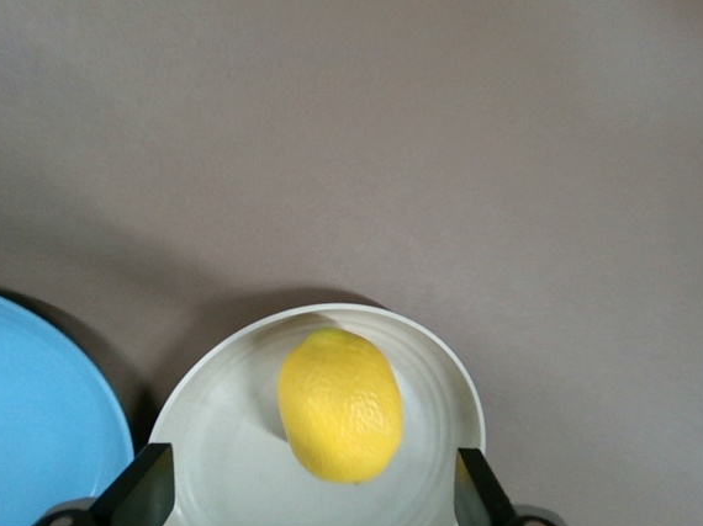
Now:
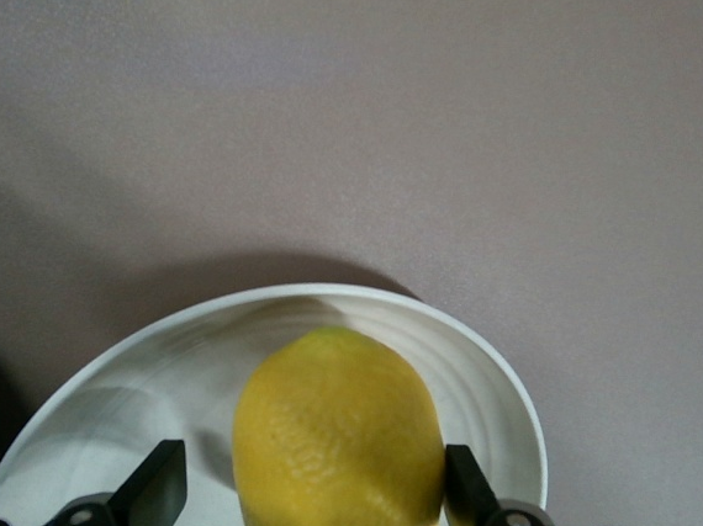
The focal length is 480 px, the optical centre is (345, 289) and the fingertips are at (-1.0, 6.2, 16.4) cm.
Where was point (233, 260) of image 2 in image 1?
[263, 296]
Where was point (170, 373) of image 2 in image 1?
[236, 368]
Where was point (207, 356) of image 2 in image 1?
[256, 356]
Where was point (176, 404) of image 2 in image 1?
[242, 386]
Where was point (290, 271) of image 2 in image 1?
[298, 299]
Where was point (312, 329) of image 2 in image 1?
[316, 332]
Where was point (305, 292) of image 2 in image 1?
[309, 310]
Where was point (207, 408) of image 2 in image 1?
[260, 387]
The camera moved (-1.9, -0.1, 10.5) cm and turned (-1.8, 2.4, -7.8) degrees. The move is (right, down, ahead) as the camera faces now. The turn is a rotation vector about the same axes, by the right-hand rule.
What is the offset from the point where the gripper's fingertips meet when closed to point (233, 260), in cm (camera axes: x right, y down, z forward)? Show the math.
Same point in image 1: (263, 296)
Lens distortion: small
Without the rotation = (263, 296) rotated by (1.8, -2.4, 7.8) degrees = (243, 268)
Parallax in x = 243 − 233 = 10 px
Pixels from centre = 243 − 345 = -102 px
Depth = (focal length × move right − pixels from centre × move ahead) ÷ parallax = (480 × (-1.9) − (-102) × 10.5) ÷ 10 = (-912 − (-1071)) ÷ 10 = 159 ÷ 10 = 15.9 cm
Right of the camera = (x − centre x) × depth ÷ focal length = (233 − 345) × 15.9 ÷ 480 = -3.7 cm
Down from the camera = (y − centre y) × depth ÷ focal length = (260 − 289) × 15.9 ÷ 480 = -1.0 cm
From the fingertips = (right, down, depth) − fingertips = (-3.7, -1.0, 15.9) − (-1.0, 6.2, 16.4) = (-2.7, -7.2, -0.5) cm
Would the fingertips close on that exact spot? no
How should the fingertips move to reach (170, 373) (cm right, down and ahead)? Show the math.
Same point in image 1: (236, 368)
Lens distortion: small
Without the rotation = (236, 368) rotated by (1.8, -2.4, 7.8) degrees = (206, 336)
Parallax in y = 336 − 373 = -37 px
Pixels from centre = 336 − 289 = 47 px
Depth = (focal length × move down − pixels from centre × move ahead) ÷ parallax = (480 × (-0.1) − 47 × 10.5) ÷ (-37) = (-48 − 493.5) ÷ (-37) = -541.5 ÷ (-37) = 14.6 cm
Right of the camera = (x − centre x) × depth ÷ focal length = (170 − 345) × 14.6 ÷ 480 = -5.3 cm
Down from the camera = (y − centre y) × depth ÷ focal length = (373 − 289) × 14.6 ÷ 480 = 2.6 cm
From the fingertips = (right, down, depth) − fingertips = (-5.3, 2.6, 14.6) − (-1.0, 6.2, 16.4) = (-4.3, -3.6, -1.8) cm
Would the fingertips close on that exact spot? no
